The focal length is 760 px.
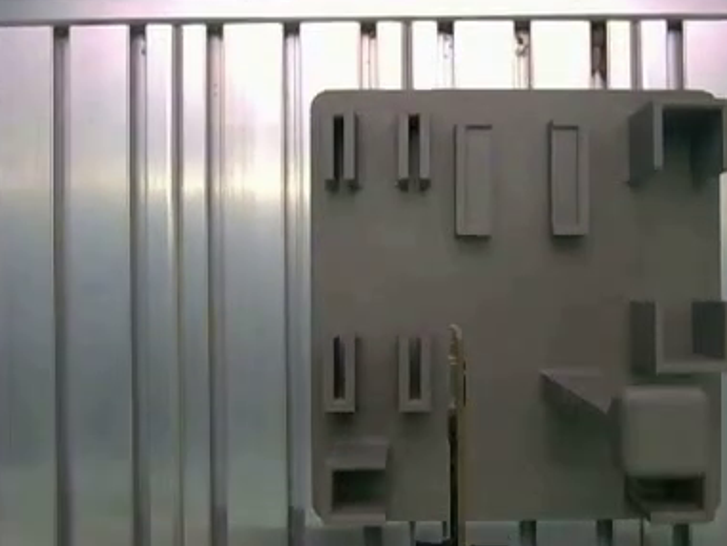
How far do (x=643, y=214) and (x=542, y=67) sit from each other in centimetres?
9.2

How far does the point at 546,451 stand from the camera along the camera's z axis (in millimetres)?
375

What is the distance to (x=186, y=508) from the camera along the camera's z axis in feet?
1.287

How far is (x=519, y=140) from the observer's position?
37.8 centimetres

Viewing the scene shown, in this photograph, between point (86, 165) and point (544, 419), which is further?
point (86, 165)

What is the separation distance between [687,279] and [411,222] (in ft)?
0.469

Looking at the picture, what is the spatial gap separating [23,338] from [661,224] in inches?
13.04

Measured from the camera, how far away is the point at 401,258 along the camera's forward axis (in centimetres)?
38.1

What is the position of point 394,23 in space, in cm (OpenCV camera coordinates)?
(1.6, -12.9, 39.4)

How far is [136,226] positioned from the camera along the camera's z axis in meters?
0.398

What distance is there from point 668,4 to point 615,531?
10.80 inches

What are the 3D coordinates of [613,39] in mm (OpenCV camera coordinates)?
(130, -121, 386)

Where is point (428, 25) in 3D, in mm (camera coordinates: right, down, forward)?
(34, -128, 393)

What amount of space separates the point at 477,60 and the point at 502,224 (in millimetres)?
87

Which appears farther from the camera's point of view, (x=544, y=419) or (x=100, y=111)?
(x=100, y=111)

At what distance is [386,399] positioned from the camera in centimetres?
37.9

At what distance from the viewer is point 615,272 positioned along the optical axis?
37.4 cm

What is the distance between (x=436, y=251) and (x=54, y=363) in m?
0.204

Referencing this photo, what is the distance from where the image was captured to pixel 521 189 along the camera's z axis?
378 mm

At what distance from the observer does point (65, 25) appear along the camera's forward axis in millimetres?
405
